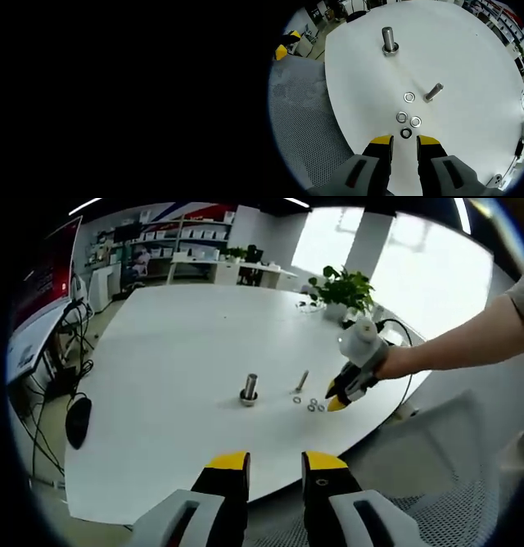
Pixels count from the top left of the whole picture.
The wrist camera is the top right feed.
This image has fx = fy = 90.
The segment joining the upright threaded stud at (x=389, y=39) and the white table at (x=470, y=59) has a length of 22.2 cm.
The upright threaded stud at (x=389, y=39) lies at roughly 14.1 cm from the camera.
Relative to the camera, the point at (x=353, y=151) sits at a depth of 14.2 cm.
The depth of the white table at (x=470, y=59) is 15.9 cm.
From where the picture was taken, the point at (x=463, y=106) is about 13.8 cm away.
The camera is separated from the point at (x=382, y=86) by 16.7 cm.
